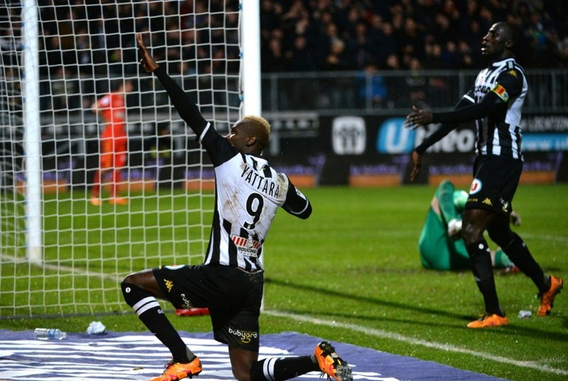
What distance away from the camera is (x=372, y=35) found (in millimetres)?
48781

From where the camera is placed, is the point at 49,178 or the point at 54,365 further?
the point at 49,178

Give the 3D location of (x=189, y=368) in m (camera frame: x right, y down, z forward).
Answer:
(-0.50, 0.95, 9.43)

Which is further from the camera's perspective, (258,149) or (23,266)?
(23,266)

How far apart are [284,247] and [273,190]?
48.1 feet

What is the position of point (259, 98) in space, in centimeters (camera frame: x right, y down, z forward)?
(-21, -79, 1520)

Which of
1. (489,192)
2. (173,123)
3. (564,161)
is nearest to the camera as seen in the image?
(489,192)

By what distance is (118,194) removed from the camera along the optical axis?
118 feet

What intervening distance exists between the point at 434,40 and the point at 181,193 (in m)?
11.9

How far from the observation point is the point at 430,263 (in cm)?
2008

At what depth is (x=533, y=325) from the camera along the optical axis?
1387 cm

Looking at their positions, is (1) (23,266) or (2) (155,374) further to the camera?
(1) (23,266)

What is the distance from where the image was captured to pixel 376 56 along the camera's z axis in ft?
159

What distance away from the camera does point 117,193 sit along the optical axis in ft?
95.1

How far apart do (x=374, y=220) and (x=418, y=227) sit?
6.97 ft

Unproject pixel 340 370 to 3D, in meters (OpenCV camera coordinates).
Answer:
(0.28, 0.90, 8.80)

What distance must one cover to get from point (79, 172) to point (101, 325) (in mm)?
22486

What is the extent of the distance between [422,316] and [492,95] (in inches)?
92.6

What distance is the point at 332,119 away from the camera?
144ft

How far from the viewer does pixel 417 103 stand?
4378 cm

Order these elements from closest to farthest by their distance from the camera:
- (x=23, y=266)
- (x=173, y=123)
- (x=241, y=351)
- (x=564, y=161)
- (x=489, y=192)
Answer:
1. (x=241, y=351)
2. (x=489, y=192)
3. (x=23, y=266)
4. (x=173, y=123)
5. (x=564, y=161)

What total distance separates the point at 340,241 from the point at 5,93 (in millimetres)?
6210

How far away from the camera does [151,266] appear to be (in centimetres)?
2056
